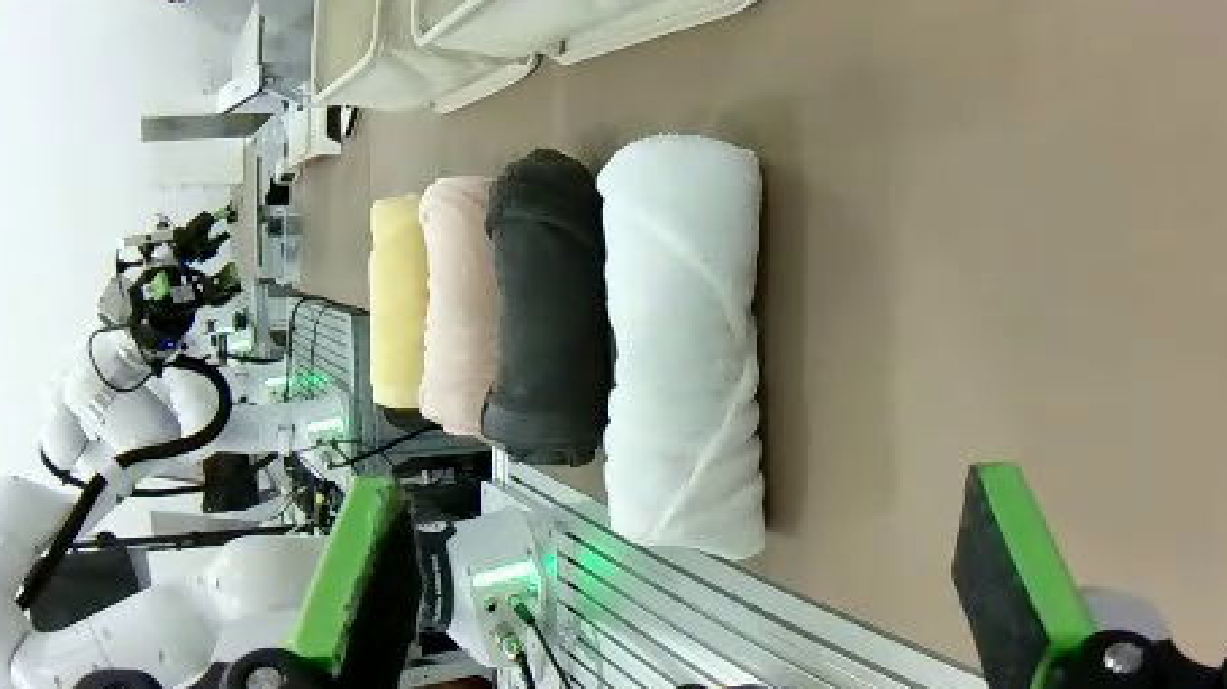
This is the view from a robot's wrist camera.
> Any idea how wide the white towel at column 685, row 485 is?
A: 100mm
B: 69mm
C: 48mm
D: 144mm
B
> How far off is the dark grey towel at column 547, row 406 from whoever took this picture?
A: 625mm
B: 358mm
A
> Longest side of the white towel at column 685, row 485 — how long?
A: 842mm
B: 1699mm
C: 207mm
D: 417mm
C
